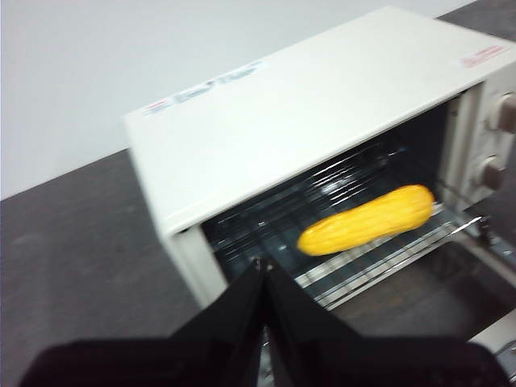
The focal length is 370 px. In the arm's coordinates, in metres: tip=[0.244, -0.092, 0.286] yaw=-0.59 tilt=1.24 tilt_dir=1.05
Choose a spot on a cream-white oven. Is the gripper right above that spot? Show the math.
Cream-white oven: at (322, 96)
Spot straight below the gripper: (299, 375)
Offset right in the image ≈ 0.044 m
Offset up in the image ≈ 0.245 m
Image right, in the arm's axes = (cos(yaw), sin(yaw)) = (cos(-0.59), sin(-0.59)) = (0.831, -0.556)
Image up, in the arm's axes = (-sin(yaw), cos(yaw)) = (0.556, 0.831)
Move = offset right × image right + offset up × image up = 0.044 × (0.831, -0.556) + 0.245 × (0.556, 0.831) = (0.173, 0.179) m
New position = tip + move = (0.244, -0.092) + (0.173, 0.179) = (0.417, 0.087) m
Distance to move = √(0.173² + 0.179²) = 0.249 m
Lined up (within 0.02 m)? 0.249 ≥ 0.02, so no
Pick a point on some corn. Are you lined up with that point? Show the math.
Corn: at (367, 219)
Spot straight below the gripper: (299, 375)
Offset right in the image ≈ 0.065 m
Offset up in the image ≈ 0.171 m
Image right, in the arm's axes = (cos(yaw), sin(yaw)) = (cos(-0.59), sin(-0.59)) = (0.831, -0.556)
Image up, in the arm's axes = (-sin(yaw), cos(yaw)) = (0.556, 0.831)
Move = offset right × image right + offset up × image up = 0.065 × (0.831, -0.556) + 0.171 × (0.556, 0.831) = (0.149, 0.106) m
New position = tip + move = (0.244, -0.092) + (0.149, 0.106) = (0.393, 0.014) m
Distance to move = √(0.149² + 0.106²) = 0.183 m
Lined up (within 0.02 m)? 0.183 ≥ 0.02, so no
